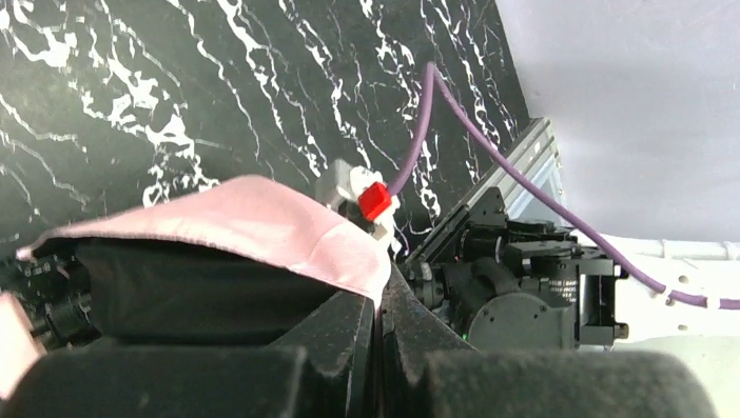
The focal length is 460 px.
**Could you estimate how far pixel (x=704, y=306) is from the camera? A rough figure will do.**
approximately 31 cm

**What's the depth to pixel (x=150, y=196)? A rough figure will do.**
approximately 33 cm

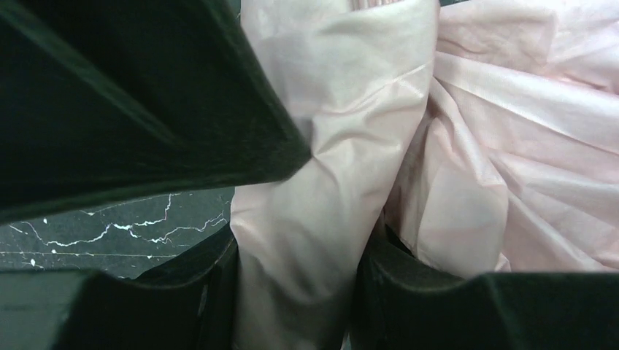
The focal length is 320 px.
**Could you estimate how far pixel (x=327, y=169) is from the camera? A rough figure will do.**
approximately 9 cm

**What's the depth to pixel (x=211, y=121)? A rough figure will do.**
approximately 7 cm

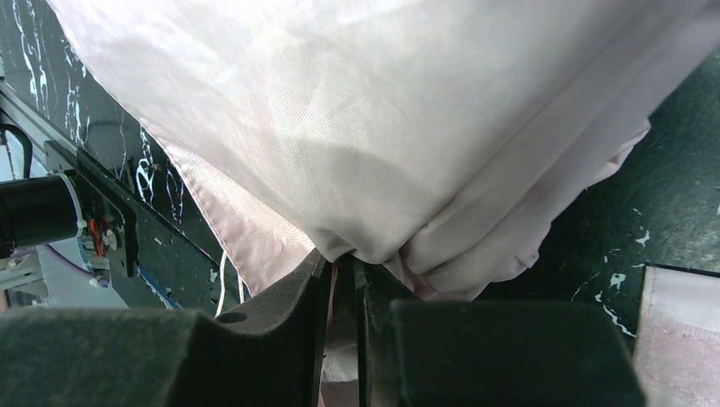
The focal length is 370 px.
**Could you estimate how far pixel (x=694, y=131) is from the camera? A rough figure will do.**
approximately 9 cm

**What's the depth to pixel (x=188, y=121)? A rough figure will do.**
approximately 14 cm

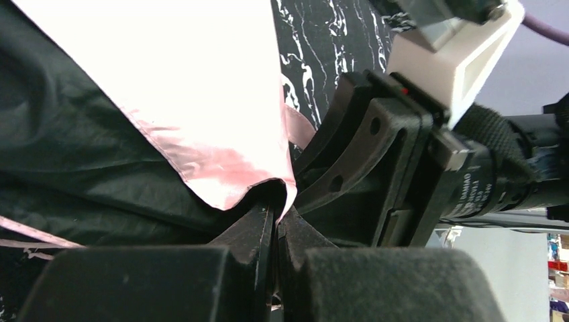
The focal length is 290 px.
**Could you estimate how far pixel (x=171, y=229) is from the camera? A rough figure will do.**
approximately 15 cm

**What's the depth to pixel (x=447, y=145)? A rough figure will do.**
approximately 11 cm

